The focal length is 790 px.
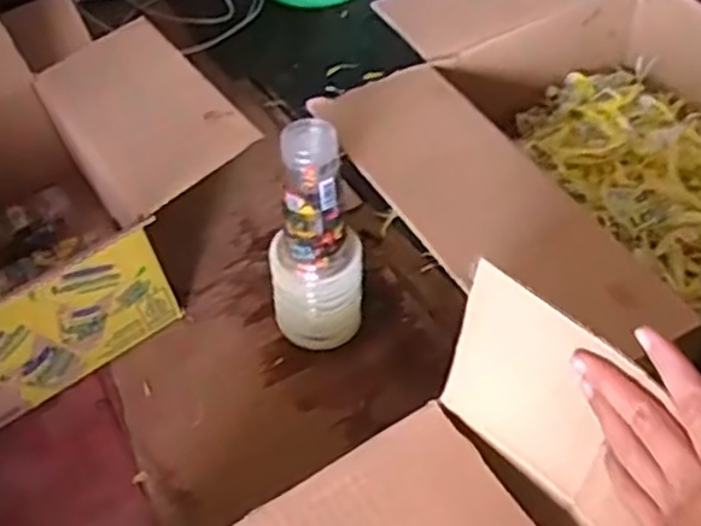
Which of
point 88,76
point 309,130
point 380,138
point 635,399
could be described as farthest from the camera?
point 88,76

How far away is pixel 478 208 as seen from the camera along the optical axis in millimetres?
562

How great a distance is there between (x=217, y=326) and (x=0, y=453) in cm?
20.8

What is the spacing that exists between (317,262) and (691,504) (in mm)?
347

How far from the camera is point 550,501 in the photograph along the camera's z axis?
1.545ft

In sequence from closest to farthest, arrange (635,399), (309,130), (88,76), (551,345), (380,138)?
(635,399), (551,345), (309,130), (380,138), (88,76)

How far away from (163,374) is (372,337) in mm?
183

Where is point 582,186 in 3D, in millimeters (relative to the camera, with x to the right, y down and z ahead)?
(198, -66, 683)

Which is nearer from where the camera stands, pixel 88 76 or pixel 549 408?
pixel 549 408

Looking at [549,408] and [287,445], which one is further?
[287,445]

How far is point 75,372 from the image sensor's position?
67.8 centimetres

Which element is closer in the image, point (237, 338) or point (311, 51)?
point (237, 338)

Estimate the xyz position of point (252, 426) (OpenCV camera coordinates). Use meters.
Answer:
(-0.079, 0.132, 0.642)

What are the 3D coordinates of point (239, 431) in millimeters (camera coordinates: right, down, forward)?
(-90, 136, 640)

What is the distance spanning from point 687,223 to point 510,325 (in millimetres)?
285

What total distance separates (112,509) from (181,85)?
0.358 meters

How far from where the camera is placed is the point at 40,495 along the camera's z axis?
24.80 inches

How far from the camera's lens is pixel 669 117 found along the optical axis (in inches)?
28.41

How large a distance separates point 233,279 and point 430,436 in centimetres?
31.4

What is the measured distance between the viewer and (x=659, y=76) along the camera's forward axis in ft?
2.588

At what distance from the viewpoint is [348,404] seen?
25.51 inches

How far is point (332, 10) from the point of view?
1012mm

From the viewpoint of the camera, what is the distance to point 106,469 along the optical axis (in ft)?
2.085
